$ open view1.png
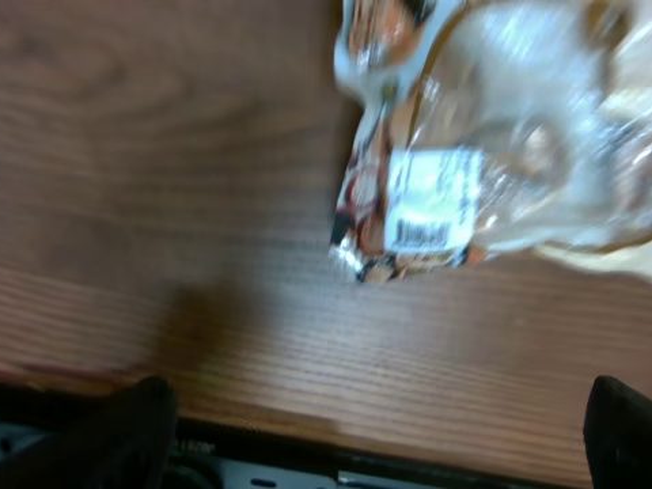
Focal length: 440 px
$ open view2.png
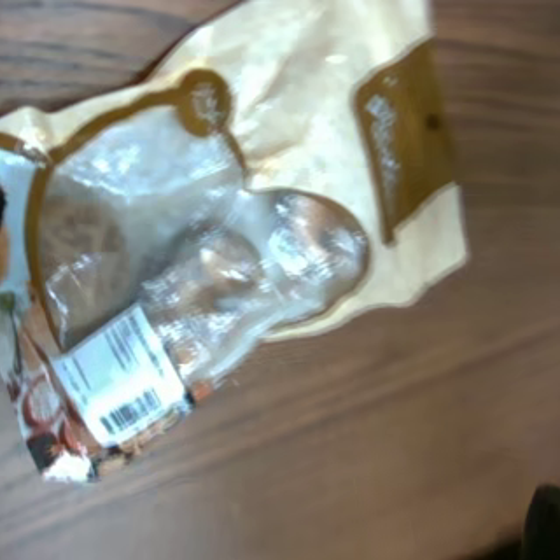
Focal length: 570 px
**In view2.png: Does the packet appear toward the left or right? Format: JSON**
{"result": "left"}

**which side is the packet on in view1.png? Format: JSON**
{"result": "right"}

